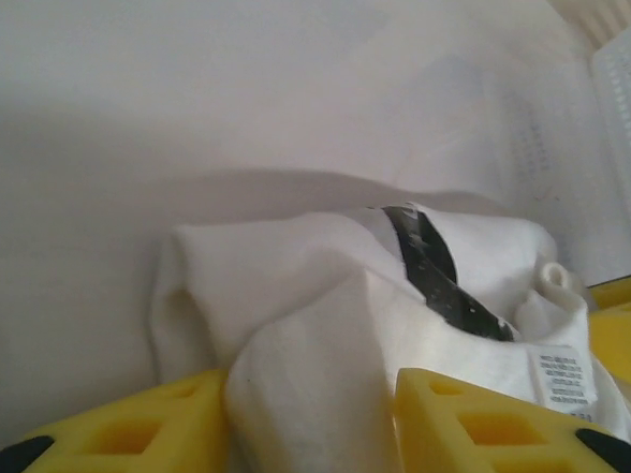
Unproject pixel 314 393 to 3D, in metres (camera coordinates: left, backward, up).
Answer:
(0.000, -0.087, -0.032)

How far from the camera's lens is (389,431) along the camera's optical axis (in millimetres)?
91

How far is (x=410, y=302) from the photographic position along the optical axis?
0.11 meters

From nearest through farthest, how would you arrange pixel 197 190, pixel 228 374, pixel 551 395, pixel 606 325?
pixel 228 374
pixel 197 190
pixel 551 395
pixel 606 325

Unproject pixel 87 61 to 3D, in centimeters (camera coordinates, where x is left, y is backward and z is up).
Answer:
(5.4, -9.8, 4.2)

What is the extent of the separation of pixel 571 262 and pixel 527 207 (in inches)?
2.74

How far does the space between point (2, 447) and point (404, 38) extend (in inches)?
8.41

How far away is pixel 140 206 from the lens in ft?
0.33

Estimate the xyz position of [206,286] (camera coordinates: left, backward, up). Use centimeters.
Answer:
(2.5, -9.5, -1.1)

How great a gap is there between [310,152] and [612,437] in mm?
110

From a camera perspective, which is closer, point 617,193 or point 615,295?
point 615,295

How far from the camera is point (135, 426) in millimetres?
71

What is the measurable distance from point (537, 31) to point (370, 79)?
0.937ft

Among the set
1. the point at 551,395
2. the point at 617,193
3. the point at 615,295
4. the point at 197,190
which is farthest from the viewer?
the point at 617,193

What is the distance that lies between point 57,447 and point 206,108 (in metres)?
0.09

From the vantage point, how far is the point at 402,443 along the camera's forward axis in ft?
0.30

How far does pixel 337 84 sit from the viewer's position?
0.533 feet

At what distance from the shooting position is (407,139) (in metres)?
0.19

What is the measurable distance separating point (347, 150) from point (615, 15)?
20.74 inches

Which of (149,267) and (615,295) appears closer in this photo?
(149,267)

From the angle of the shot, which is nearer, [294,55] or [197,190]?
[197,190]

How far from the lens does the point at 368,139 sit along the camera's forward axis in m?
0.17

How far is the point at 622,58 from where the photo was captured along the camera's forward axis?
0.47 m
